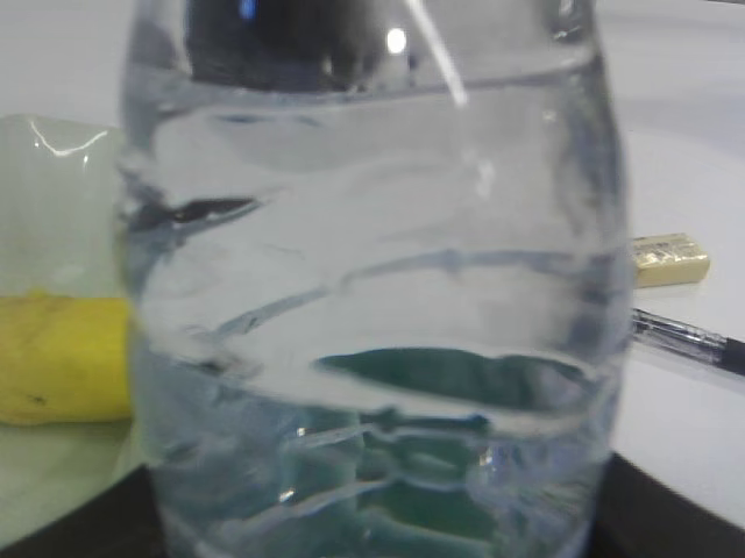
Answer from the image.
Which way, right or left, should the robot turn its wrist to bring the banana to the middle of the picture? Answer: left
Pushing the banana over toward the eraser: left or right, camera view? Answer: right
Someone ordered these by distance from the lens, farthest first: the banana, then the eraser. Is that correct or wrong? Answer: wrong
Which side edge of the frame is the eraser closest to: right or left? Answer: right
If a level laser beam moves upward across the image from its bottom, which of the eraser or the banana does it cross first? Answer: the banana
